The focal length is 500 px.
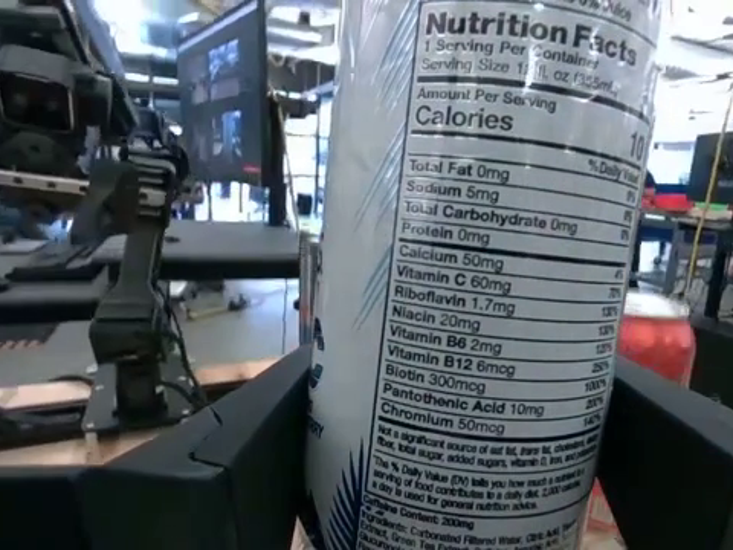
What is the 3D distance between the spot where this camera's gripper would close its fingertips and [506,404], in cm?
3.9

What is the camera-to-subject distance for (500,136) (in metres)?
0.07

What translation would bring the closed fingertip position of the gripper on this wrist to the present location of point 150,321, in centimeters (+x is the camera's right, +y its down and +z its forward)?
(-28.6, 3.9, 53.3)

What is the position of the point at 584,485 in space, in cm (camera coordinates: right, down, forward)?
(3.5, 3.4, 7.7)

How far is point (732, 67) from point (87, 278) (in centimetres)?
513.4

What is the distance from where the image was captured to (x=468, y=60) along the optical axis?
0.07 metres

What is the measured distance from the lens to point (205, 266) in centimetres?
107.8

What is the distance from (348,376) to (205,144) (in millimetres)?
1347

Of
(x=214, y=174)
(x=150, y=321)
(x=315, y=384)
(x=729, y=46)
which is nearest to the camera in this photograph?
(x=315, y=384)

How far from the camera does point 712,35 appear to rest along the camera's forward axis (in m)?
4.03

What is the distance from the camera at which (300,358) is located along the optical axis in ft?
0.33

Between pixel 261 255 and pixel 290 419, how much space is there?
41.65 inches

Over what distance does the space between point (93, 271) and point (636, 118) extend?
124.3 cm

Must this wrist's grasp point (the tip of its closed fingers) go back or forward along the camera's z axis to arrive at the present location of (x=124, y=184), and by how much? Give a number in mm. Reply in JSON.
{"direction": "forward", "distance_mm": 280}

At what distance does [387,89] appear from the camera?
0.07 meters

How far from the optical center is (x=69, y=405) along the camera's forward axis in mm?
690

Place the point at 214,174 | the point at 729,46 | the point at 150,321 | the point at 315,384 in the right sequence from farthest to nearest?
the point at 729,46
the point at 214,174
the point at 150,321
the point at 315,384

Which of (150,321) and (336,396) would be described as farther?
(150,321)

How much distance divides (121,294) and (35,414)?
19.1cm

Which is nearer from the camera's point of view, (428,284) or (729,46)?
(428,284)

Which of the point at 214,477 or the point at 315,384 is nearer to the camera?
the point at 214,477

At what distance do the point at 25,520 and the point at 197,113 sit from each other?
1427mm

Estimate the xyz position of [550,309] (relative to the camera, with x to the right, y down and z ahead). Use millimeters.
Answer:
(26, 5, 68)

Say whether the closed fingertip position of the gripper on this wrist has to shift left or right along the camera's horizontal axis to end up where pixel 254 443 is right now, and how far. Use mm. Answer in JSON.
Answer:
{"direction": "left", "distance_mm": 35}

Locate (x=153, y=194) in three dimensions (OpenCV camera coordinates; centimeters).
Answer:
(-17.0, -6.4, 41.4)

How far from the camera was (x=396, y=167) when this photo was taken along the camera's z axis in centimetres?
7.0

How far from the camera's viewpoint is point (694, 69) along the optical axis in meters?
4.21
